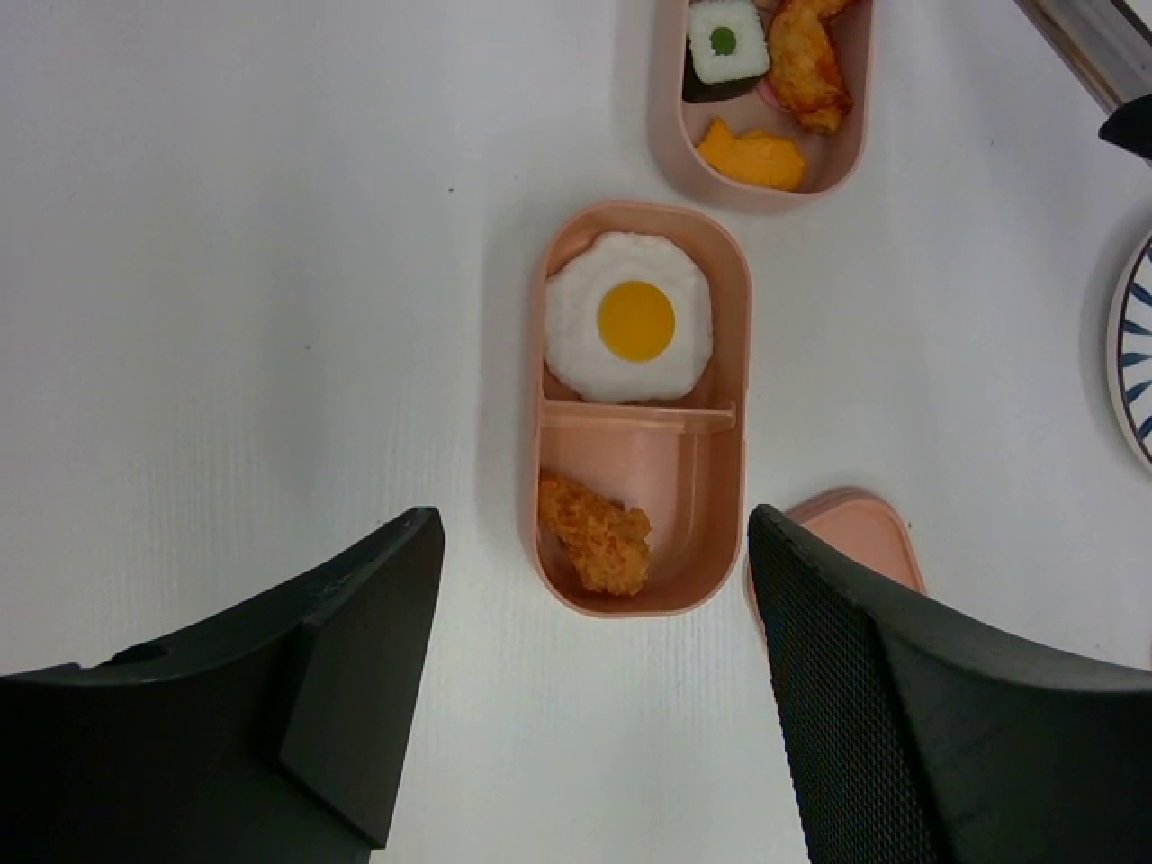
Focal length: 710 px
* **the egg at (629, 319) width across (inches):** 3.3
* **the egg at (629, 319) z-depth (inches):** 13.7
